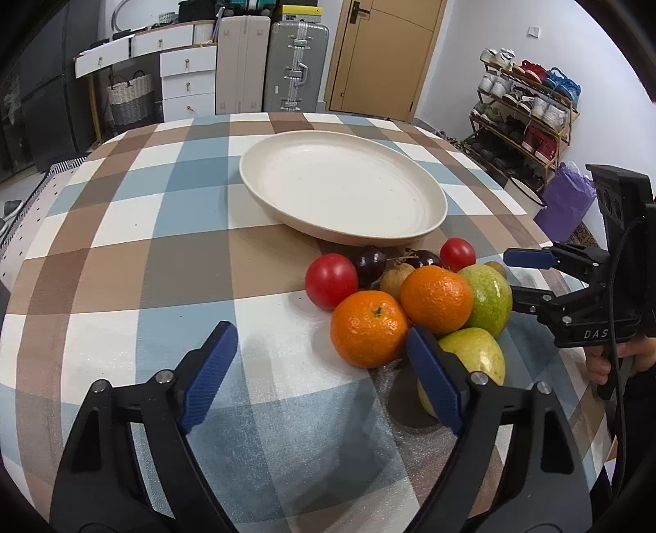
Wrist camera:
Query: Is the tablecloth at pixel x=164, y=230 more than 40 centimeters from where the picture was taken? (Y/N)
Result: N
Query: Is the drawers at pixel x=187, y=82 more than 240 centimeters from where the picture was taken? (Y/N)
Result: N
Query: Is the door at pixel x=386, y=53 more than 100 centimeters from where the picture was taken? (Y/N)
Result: Y
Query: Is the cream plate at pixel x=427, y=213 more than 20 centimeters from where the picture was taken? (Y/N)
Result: Y
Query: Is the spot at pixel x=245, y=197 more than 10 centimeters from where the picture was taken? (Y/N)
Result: Y
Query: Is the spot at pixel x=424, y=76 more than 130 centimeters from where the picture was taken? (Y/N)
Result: Y
